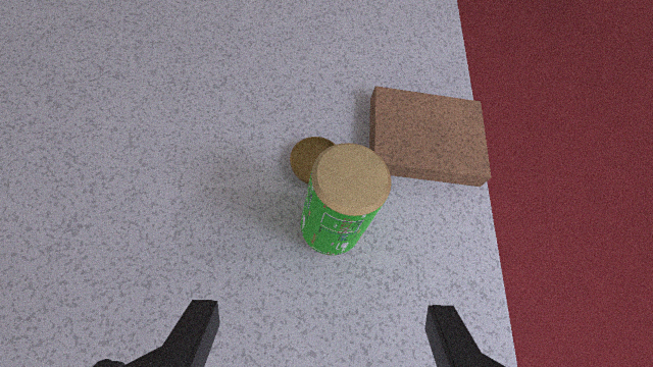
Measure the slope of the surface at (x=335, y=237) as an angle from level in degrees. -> 90
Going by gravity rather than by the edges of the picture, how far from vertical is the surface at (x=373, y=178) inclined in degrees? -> 90
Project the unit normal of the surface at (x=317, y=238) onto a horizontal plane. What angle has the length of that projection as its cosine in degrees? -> 0
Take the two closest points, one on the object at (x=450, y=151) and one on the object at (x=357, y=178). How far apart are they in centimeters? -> 4.9
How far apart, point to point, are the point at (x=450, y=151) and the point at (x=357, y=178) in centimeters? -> 18.9
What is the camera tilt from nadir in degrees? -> 27
